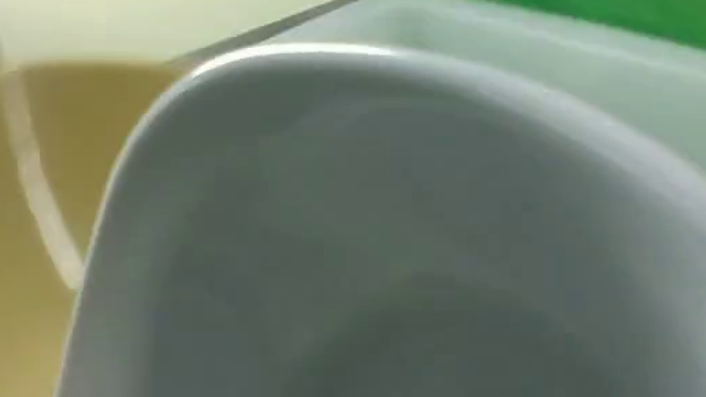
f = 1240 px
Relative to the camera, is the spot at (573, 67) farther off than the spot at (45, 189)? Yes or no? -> yes
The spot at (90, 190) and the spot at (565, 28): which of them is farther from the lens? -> spot at (565, 28)
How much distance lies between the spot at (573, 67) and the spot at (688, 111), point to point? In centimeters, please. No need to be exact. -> 7
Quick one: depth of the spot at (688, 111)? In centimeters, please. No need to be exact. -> 55
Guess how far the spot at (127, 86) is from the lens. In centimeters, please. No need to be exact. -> 49
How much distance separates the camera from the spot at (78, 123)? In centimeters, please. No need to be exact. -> 49
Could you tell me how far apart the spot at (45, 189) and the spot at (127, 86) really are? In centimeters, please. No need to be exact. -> 5
